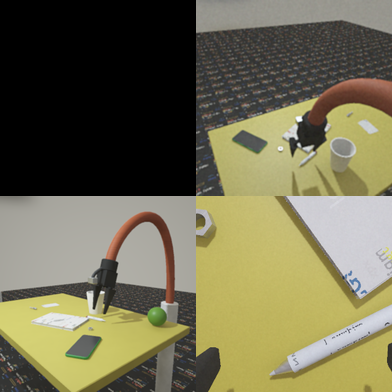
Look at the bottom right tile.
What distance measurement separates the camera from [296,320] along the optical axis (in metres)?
0.163

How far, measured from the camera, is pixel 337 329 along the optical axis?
0.531ft

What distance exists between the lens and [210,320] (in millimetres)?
165

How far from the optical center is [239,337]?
0.164m

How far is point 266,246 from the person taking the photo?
16.4 centimetres

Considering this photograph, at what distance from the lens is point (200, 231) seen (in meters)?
0.157

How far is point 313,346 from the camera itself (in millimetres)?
153

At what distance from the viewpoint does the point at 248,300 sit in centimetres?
16.4

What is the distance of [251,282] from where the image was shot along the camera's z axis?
16.4 centimetres
